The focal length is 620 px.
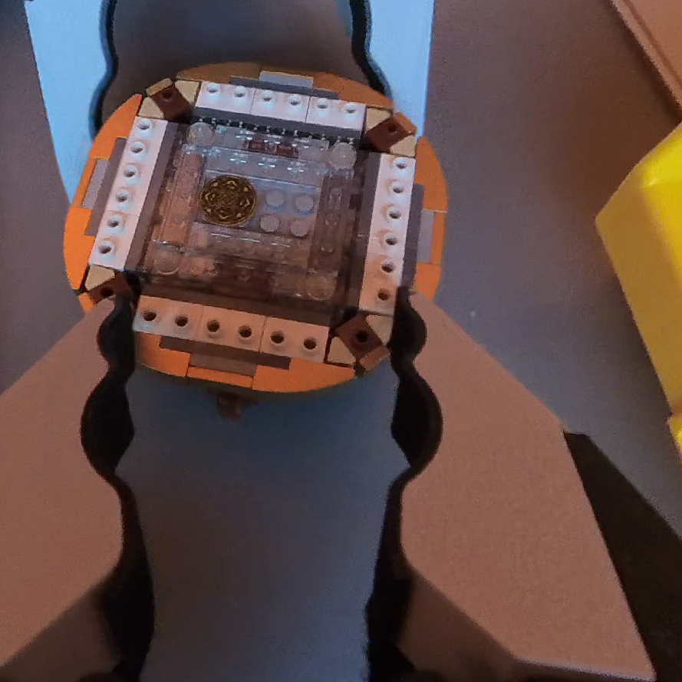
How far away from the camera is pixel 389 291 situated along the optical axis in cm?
15.8

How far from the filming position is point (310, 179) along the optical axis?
0.556 feet

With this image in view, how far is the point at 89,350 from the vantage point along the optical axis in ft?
0.347

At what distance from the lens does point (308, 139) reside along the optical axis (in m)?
0.175

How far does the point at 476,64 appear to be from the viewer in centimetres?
24.9

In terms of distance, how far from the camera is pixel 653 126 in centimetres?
24.6

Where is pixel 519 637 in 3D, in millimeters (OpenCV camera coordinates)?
(18, 31, 67)

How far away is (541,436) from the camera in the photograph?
9.6cm

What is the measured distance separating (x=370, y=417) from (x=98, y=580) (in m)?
0.130

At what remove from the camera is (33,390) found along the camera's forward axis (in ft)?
0.313

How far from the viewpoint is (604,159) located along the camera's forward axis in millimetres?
238

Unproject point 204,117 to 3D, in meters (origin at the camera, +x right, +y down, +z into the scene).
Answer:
(-0.040, -0.064, 0.174)

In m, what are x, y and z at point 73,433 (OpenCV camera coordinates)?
(-0.040, 0.014, 0.088)
